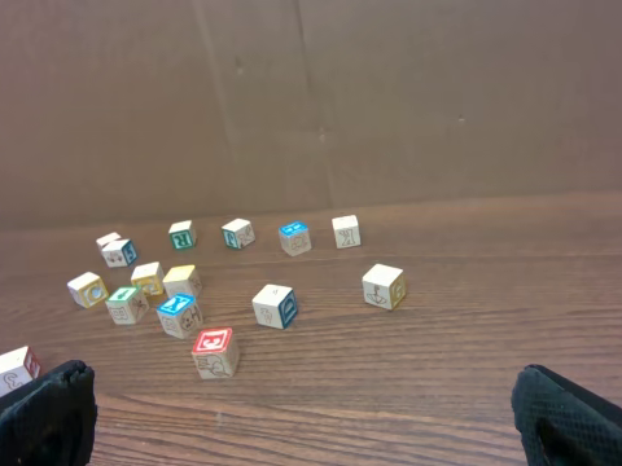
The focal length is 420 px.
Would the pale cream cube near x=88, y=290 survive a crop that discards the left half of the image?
No
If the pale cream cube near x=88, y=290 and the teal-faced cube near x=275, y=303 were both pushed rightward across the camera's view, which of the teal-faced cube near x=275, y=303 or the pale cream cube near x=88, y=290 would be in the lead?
The teal-faced cube
